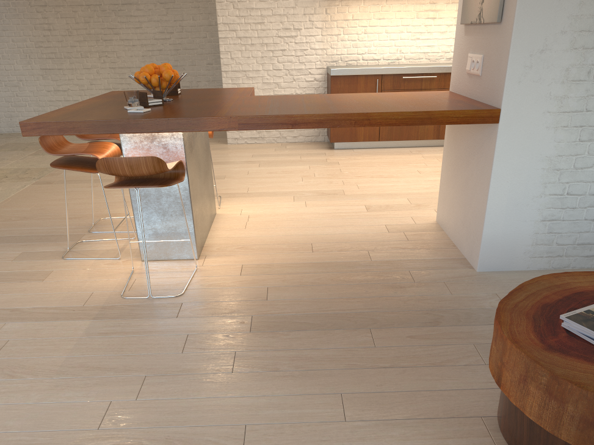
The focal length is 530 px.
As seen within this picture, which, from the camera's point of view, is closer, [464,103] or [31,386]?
[31,386]

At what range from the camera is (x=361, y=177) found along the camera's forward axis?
5.51 meters

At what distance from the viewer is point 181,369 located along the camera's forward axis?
2.26 metres

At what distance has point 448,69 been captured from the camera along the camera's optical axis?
6609 mm

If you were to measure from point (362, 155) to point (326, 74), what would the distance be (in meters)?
1.32

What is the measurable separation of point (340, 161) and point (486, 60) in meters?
3.17

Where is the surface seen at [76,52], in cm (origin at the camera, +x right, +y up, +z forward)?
(-329, 247, 855)

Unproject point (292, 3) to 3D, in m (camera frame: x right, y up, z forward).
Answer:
(-0.05, 2.56, 6.96)

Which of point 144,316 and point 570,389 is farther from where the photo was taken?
point 144,316

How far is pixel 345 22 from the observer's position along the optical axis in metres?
7.03

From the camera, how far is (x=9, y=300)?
9.76ft

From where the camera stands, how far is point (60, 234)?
4.06 meters

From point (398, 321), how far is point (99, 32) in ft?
24.6

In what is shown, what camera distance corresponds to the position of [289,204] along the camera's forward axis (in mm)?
4669

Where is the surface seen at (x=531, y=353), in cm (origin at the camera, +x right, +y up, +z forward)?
(69, -38, 151)

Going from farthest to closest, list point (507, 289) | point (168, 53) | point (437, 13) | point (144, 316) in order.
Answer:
point (168, 53), point (437, 13), point (507, 289), point (144, 316)

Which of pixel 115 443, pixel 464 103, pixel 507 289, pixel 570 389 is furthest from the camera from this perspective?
pixel 464 103

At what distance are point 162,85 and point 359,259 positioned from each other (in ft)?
5.47

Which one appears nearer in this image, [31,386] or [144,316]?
[31,386]

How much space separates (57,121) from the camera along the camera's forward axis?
290cm

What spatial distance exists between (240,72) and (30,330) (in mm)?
5172

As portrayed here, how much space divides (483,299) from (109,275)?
221cm

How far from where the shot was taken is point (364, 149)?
691 centimetres
